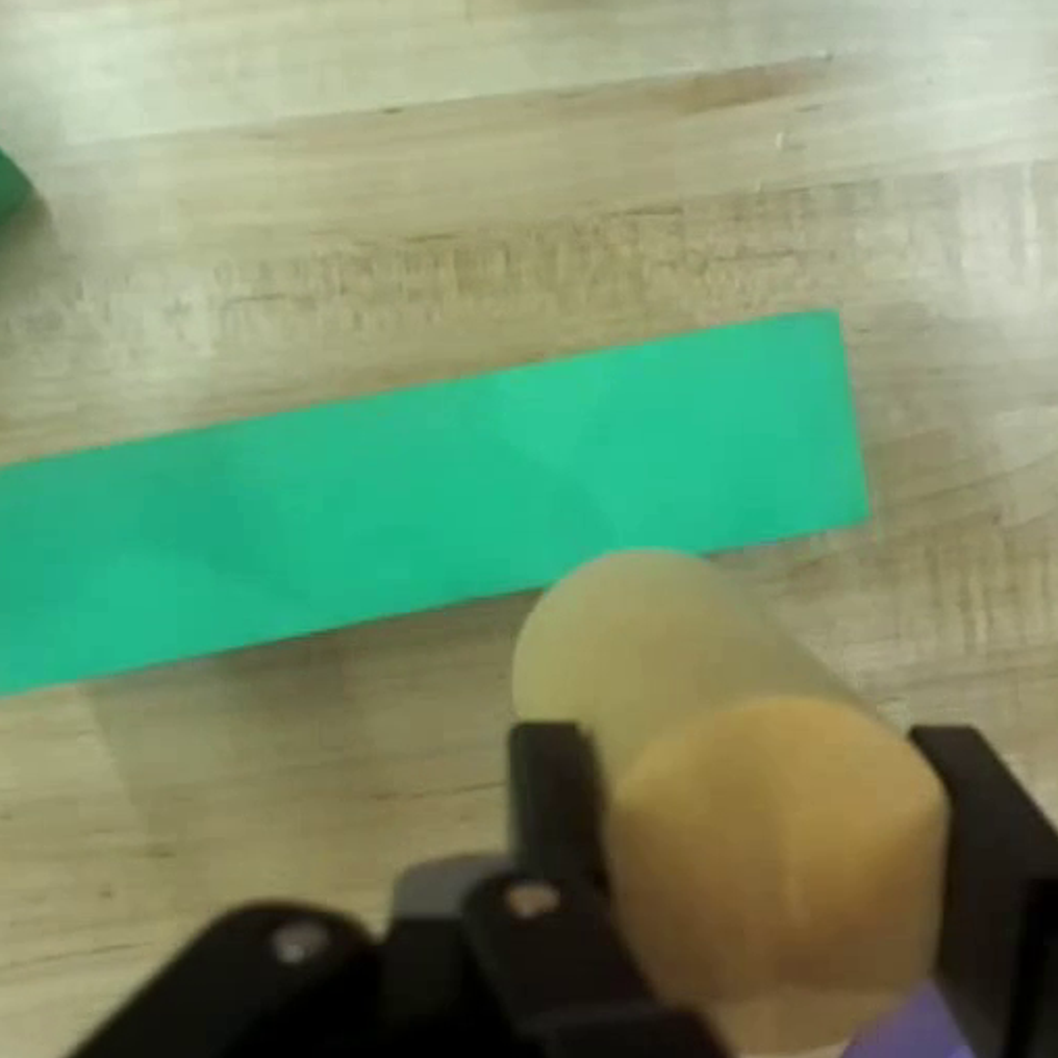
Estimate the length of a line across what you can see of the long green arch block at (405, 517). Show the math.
True size: about 3.5 cm
Endpoints: (381, 394), (424, 608)
Size in the image = sqrt((424 - 381)^2 + (608 - 394)^2) = 218 px
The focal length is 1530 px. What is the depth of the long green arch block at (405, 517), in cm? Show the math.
Distance = focal length * true size / size in the image = 1530 * 3.5 / 218 = 24.6 cm
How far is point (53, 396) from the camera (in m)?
0.316
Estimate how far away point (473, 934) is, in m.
0.121
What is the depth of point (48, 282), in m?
0.313
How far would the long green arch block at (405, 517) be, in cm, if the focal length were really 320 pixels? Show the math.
Distance = focal length * true size / size in the image = 320 * 3.5 / 218 = 5.1 cm
